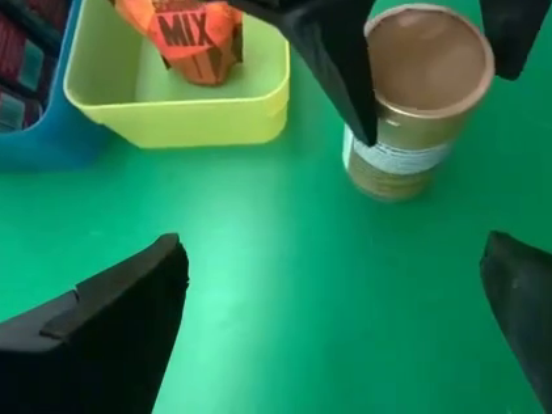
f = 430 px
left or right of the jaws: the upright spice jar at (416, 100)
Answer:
right
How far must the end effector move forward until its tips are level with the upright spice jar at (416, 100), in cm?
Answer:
7.9 cm
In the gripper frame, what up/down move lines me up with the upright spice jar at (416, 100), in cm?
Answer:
2.8 cm up
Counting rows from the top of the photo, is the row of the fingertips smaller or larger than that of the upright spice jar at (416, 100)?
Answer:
larger
